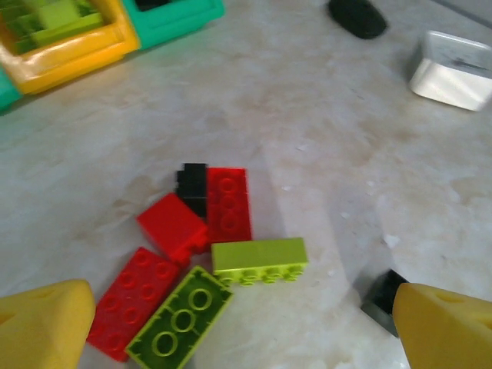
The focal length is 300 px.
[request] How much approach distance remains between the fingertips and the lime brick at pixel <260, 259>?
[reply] 0.090 metres
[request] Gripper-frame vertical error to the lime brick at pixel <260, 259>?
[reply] 0.059 metres down
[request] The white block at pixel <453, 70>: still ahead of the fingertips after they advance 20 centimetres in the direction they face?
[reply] yes
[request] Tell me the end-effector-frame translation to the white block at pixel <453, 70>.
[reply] 0.230 metres to the right, then 0.043 metres up, then 0.283 metres forward
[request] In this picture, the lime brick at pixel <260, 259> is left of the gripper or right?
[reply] right
